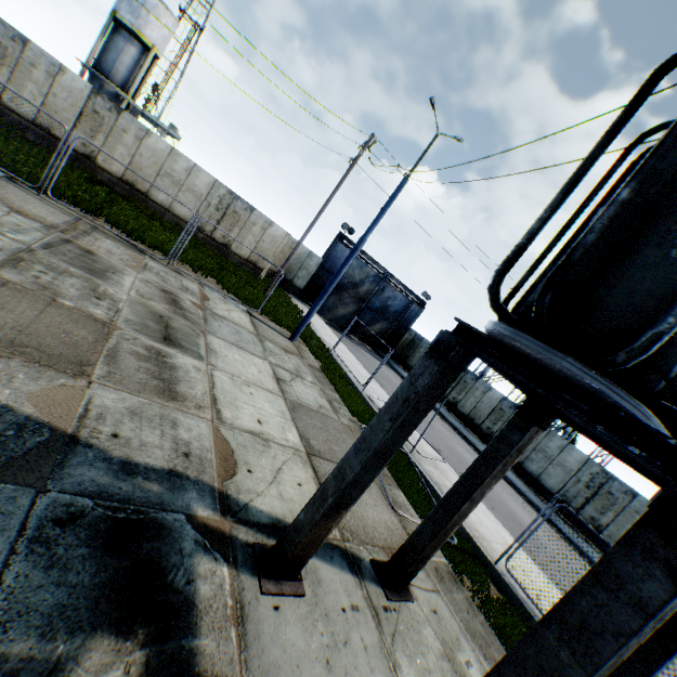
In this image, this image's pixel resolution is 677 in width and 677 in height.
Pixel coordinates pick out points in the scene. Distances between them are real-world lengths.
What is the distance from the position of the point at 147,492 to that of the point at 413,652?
3.89m

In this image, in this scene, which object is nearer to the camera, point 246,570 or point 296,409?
point 246,570

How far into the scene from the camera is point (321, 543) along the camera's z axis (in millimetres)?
4034

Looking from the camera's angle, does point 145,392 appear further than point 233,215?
No

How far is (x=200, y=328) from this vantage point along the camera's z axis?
927cm

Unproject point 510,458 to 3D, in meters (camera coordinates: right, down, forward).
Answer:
(2.39, 1.68, 4.82)

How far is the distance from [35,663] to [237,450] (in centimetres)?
345

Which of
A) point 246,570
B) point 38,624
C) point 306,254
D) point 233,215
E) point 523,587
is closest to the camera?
point 38,624

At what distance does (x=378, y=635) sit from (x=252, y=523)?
6.79 ft

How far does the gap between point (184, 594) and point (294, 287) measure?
80.1ft

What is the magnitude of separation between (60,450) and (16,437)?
40cm

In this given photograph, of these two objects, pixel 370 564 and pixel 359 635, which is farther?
pixel 370 564

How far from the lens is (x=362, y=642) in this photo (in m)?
4.06

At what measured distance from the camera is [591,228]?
2.29m

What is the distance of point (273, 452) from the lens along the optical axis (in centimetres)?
635

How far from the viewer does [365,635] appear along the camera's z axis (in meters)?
4.18

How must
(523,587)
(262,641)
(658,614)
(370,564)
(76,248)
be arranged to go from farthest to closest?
(76,248)
(523,587)
(370,564)
(262,641)
(658,614)

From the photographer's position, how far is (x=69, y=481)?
352 centimetres

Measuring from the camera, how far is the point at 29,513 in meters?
3.05

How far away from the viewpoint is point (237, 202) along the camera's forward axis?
65.3 feet

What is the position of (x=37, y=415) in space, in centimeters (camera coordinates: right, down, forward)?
(-343, 88, 393)

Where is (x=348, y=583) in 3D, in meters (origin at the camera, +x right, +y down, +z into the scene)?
(0.13, 3.35, 4.72)

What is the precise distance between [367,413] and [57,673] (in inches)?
414
